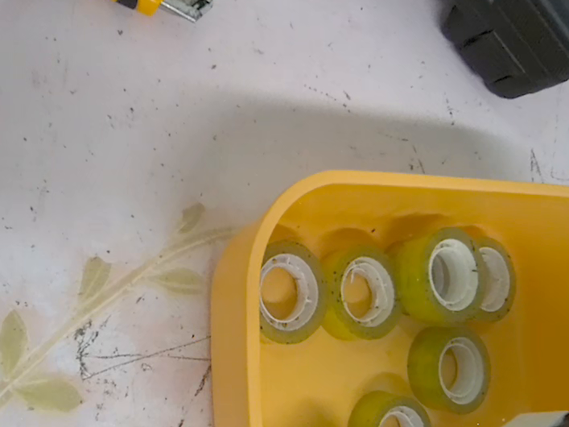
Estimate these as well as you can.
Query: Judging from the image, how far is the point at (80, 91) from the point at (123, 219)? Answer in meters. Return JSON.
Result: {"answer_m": 0.059}
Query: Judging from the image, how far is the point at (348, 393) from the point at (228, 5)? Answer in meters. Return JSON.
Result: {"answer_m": 0.205}
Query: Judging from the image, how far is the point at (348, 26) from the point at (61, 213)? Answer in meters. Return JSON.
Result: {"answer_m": 0.197}
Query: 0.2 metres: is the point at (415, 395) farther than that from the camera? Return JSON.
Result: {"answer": true}
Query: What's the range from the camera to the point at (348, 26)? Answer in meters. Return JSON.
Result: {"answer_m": 0.338}
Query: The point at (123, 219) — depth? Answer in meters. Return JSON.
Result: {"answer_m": 0.249}
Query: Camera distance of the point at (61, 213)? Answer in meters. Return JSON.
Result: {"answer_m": 0.235}
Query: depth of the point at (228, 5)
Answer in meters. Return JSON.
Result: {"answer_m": 0.298}
